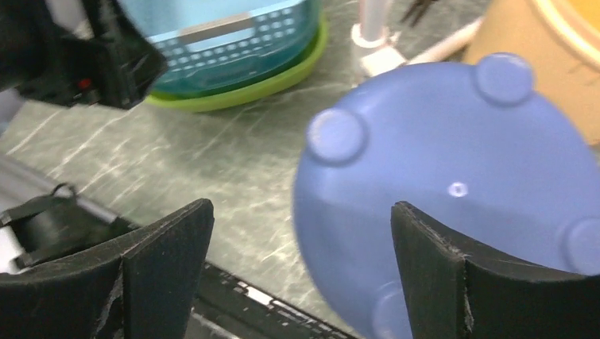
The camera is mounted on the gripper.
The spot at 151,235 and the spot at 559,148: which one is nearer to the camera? Pretty sure it's the spot at 151,235.
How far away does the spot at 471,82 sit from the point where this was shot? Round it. That's 20 cm.
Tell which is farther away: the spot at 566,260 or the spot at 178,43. The spot at 178,43 is deeper.
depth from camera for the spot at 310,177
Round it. 21 cm, roughly.
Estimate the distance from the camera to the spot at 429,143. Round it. 20 cm.
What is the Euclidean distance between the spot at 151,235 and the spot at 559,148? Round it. 22 cm
